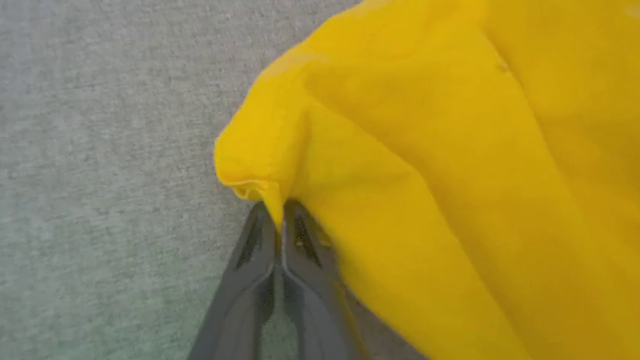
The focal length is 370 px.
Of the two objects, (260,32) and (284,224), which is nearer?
(284,224)

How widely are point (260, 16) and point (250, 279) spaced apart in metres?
0.090

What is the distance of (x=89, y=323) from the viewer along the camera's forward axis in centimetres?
8.8

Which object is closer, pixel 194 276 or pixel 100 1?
pixel 194 276

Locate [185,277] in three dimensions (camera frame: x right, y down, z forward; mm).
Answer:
(-35, 25, 95)

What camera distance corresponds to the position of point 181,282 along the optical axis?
0.094 meters

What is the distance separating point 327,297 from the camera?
0.235 feet

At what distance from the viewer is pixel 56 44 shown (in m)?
0.109

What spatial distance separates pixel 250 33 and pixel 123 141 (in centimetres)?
5.3

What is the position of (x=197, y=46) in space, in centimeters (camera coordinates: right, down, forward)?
(-4.0, -4.3, 11.5)

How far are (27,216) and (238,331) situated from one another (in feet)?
0.236

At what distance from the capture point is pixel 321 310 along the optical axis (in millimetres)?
69

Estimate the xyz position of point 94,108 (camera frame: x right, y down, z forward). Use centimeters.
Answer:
(-6.7, -2.1, 10.4)

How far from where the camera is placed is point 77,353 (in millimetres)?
86

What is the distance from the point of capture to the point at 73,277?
9.1cm

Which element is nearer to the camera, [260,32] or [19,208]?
[19,208]

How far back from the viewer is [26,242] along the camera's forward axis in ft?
0.300

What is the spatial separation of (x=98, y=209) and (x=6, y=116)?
43 millimetres

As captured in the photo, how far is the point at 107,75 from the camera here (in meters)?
0.108

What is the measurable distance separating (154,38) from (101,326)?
0.282 ft

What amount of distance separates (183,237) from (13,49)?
0.085 metres
